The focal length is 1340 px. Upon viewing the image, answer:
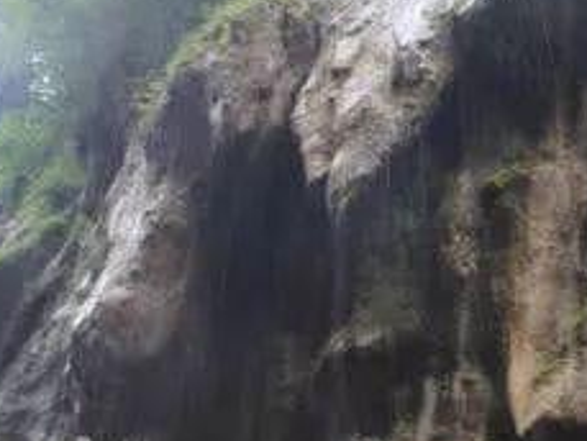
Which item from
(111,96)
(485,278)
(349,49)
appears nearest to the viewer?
(485,278)

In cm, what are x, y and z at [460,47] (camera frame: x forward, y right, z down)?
(1285, 160, -167)

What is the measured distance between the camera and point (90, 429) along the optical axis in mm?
14813

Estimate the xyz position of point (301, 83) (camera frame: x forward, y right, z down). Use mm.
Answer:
(14552, 89, -1480)

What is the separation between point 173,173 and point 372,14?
2813 mm

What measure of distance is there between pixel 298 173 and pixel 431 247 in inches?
94.7

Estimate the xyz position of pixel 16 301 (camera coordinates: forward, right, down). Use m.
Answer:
(21.07, -4.22, 1.24)

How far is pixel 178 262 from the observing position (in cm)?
1431

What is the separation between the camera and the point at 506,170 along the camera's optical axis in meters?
12.2

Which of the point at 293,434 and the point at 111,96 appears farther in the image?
the point at 111,96

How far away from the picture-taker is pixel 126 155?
18.6 metres

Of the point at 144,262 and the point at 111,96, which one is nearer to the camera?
the point at 144,262

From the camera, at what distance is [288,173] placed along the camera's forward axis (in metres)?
14.3

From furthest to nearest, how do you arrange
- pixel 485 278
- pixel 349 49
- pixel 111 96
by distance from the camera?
1. pixel 111 96
2. pixel 349 49
3. pixel 485 278

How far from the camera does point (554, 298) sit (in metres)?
11.5

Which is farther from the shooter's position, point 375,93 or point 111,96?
point 111,96

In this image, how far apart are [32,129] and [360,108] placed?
1143 centimetres

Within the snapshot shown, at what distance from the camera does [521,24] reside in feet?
41.4

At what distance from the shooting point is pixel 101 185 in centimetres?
2069

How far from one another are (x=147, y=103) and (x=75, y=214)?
12.0 ft

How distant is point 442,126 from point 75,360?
15.7ft

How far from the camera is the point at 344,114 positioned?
13.4 metres

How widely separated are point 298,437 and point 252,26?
4606 mm
